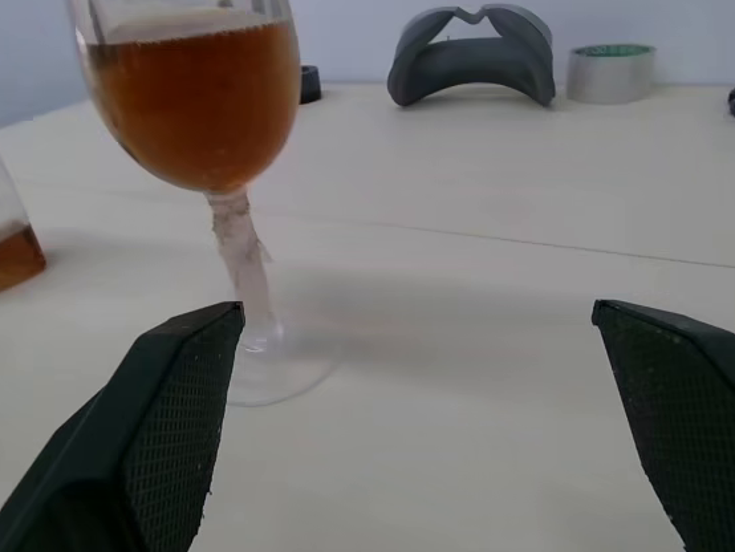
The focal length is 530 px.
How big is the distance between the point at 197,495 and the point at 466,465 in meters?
0.116

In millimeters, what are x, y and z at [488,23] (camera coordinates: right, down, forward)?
(126, -261, 532)

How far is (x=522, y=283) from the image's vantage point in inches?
10.20

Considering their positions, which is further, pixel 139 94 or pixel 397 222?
pixel 397 222

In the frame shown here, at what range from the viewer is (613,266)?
264 millimetres

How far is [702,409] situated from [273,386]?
0.170m

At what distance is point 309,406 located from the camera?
20.5cm

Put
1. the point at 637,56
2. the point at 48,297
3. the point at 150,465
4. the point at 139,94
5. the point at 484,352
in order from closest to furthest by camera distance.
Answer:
the point at 150,465 < the point at 139,94 < the point at 484,352 < the point at 48,297 < the point at 637,56

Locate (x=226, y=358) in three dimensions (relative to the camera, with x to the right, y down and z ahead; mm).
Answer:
(-25, 15, 92)

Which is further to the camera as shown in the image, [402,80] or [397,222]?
[402,80]

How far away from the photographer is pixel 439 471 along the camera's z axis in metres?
0.172

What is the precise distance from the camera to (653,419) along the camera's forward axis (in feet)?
0.274

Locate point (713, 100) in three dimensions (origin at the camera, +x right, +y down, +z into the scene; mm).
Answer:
(324, -165, 482)

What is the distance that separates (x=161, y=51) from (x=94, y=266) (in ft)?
0.746

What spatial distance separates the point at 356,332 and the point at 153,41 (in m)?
0.144

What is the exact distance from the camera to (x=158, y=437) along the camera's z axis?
0.208 ft

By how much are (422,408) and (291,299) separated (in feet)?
0.326

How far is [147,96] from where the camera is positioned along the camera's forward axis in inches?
5.93

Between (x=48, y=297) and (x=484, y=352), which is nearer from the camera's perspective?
(x=484, y=352)

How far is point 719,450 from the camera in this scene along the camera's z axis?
67 millimetres

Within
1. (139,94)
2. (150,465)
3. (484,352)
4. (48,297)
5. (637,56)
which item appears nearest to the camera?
(150,465)

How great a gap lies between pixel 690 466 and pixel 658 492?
1.1 centimetres

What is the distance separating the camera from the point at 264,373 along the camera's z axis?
224mm
